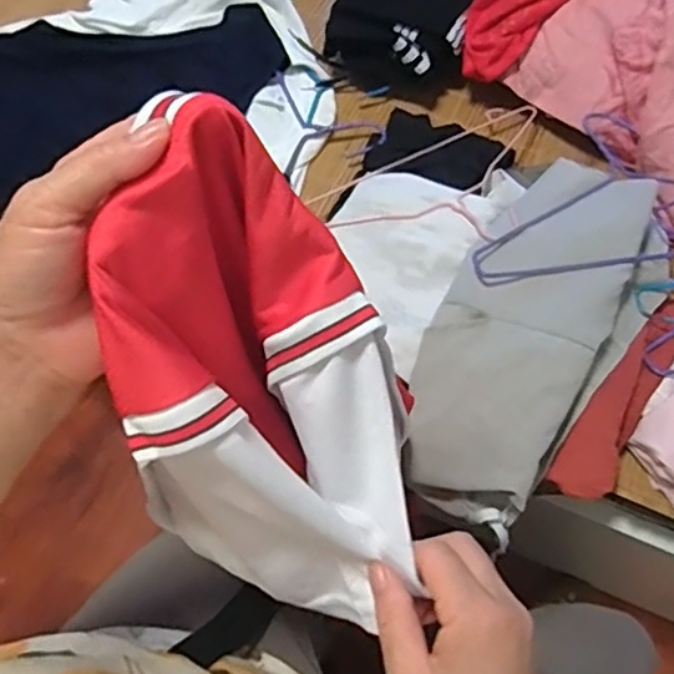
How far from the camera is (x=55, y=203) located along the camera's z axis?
0.907 ft

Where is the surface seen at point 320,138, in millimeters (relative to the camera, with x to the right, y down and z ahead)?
(-19, -242, 840)

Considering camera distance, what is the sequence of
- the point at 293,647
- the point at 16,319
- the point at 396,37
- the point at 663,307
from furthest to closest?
the point at 396,37
the point at 663,307
the point at 293,647
the point at 16,319

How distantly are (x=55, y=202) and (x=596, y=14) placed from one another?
2.366 ft

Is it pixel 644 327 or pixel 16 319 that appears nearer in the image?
pixel 16 319

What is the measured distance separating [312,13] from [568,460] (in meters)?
0.715

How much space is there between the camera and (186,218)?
11.62 inches

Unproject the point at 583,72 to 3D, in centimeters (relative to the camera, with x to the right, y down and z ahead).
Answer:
(29.1, -31.1, 78.0)

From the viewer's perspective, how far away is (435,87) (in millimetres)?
852

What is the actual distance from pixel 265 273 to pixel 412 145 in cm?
54.3

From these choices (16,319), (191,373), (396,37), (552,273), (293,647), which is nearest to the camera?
(16,319)

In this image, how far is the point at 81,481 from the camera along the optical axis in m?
1.128

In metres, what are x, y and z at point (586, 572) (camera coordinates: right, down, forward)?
(0.366, 0.344, 1.018)

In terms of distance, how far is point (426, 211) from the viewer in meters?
0.717

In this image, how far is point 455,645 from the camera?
31.5cm

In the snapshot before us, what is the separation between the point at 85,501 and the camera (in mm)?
1126

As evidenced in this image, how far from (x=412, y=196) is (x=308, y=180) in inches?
6.18

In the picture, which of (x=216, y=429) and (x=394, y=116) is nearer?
(x=216, y=429)

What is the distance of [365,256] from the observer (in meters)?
0.712

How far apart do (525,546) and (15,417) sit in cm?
89.8

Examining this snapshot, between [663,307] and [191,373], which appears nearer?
[191,373]

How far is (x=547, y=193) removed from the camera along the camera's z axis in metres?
0.707

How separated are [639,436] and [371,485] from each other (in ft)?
1.318
